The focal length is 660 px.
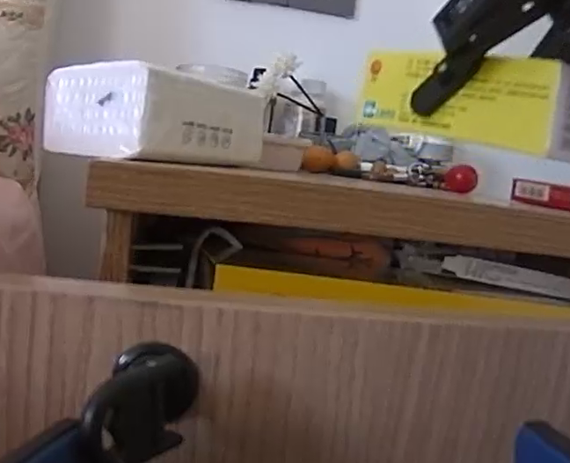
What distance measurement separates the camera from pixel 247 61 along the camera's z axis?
78.5 cm

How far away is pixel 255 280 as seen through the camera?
38.4 cm

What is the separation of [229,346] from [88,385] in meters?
0.040

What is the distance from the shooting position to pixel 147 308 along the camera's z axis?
0.166 metres

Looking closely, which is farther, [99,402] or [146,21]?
[146,21]

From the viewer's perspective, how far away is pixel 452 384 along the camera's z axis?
18.1 centimetres

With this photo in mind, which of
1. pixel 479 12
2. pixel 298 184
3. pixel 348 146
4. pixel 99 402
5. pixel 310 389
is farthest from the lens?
pixel 348 146

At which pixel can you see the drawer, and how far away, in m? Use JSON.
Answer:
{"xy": [405, 393], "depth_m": 0.179}

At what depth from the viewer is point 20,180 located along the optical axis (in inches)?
24.98

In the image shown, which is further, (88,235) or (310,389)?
(88,235)

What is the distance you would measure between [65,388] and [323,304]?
75mm

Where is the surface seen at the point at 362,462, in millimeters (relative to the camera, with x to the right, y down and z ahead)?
(22, 67, 180)

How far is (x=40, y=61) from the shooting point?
2.096 feet

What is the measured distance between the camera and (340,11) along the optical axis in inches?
31.33

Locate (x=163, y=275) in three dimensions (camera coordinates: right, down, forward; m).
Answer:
(-0.076, 0.027, 0.399)

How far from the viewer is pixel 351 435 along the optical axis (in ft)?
0.587

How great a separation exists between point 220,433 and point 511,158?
0.783 meters

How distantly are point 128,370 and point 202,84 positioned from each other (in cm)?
29.3

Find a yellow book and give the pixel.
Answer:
[387, 292]
